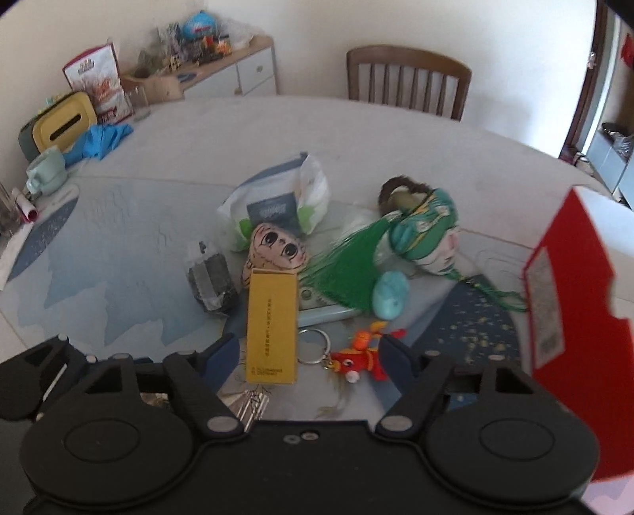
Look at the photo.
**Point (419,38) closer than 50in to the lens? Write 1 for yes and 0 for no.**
1

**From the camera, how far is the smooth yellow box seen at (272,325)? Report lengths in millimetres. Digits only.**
189

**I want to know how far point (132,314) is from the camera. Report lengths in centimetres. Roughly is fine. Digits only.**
24

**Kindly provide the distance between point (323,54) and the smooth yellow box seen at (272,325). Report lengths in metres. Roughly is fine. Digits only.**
1.17

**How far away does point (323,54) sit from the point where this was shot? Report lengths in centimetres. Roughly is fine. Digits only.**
94

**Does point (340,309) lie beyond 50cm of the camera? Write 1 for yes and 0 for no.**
0

